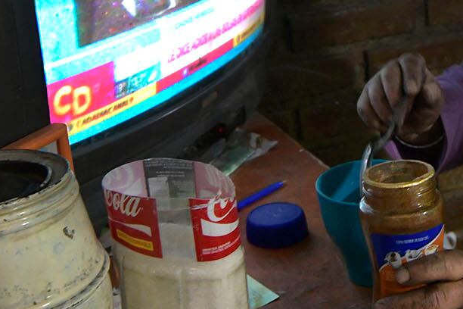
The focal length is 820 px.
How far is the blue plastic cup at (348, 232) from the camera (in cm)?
88.4
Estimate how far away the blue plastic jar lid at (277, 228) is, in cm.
98.1
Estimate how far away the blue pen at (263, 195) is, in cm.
112.2
